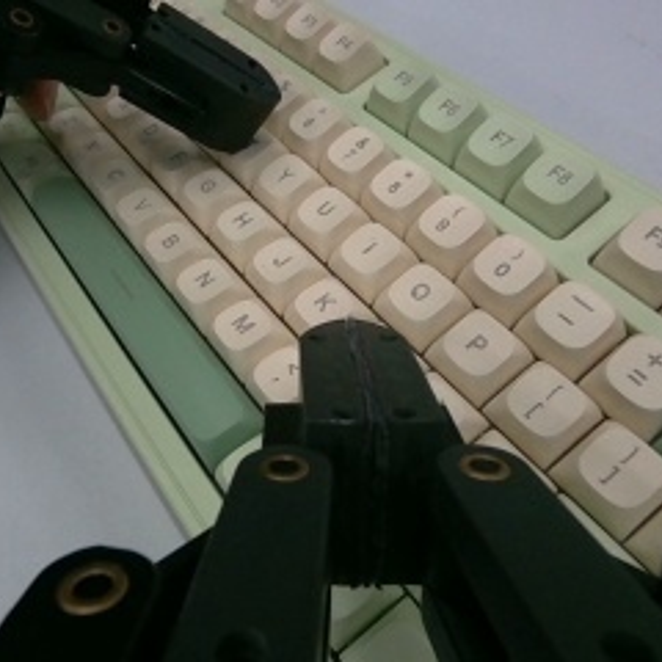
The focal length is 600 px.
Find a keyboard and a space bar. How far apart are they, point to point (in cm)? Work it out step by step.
Keyboard: pixel (641, 337), depth: about 12.5 cm
Space bar: pixel (216, 415), depth: about 14.1 cm
Gap across the image: about 9.3 cm
Depth gap = 14.1 - 12.5 = 1.6 cm
Straight-line distance = sqrt(gap across the image^2 + depth gap^2) = sqrt(9.3^2 + 1.6^2) = 9.4 cm
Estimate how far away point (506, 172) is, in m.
0.155
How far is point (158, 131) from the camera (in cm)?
19.9
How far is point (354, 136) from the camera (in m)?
0.173
